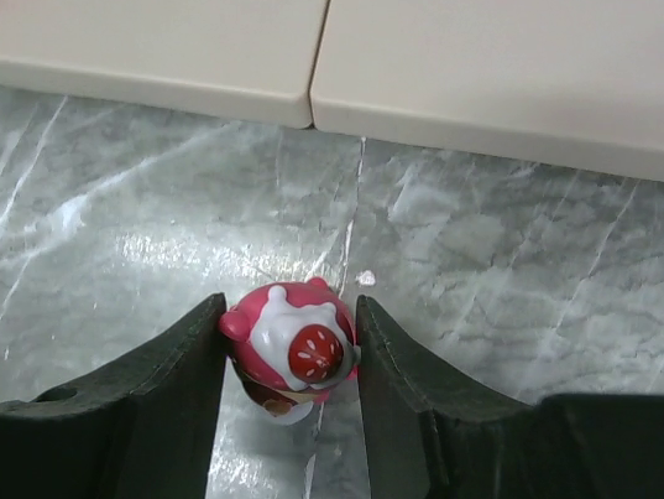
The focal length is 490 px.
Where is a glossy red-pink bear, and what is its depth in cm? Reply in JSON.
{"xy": [289, 331], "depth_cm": 12.2}
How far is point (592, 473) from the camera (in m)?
0.031
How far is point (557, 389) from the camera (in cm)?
16.4
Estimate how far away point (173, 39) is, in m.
0.173
